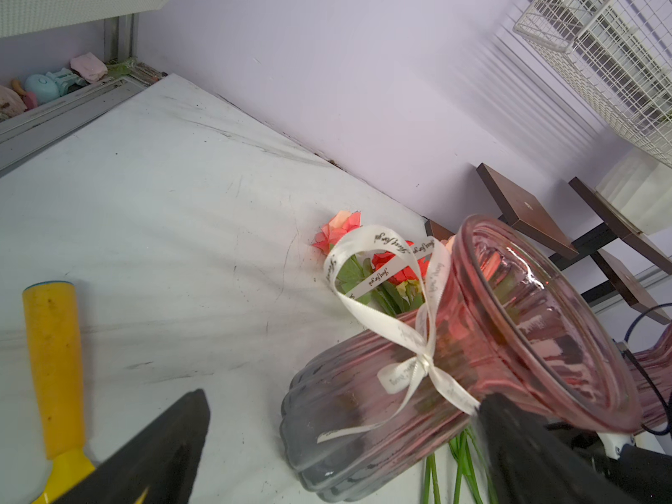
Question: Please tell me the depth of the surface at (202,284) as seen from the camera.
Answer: 0.286 m.

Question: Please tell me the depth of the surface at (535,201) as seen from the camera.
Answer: 0.527 m.

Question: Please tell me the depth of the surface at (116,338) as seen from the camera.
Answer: 0.227 m.

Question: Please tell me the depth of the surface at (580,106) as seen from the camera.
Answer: 0.459 m.

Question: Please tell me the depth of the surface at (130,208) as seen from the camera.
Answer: 0.297 m.

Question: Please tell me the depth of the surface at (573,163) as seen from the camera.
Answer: 0.516 m.

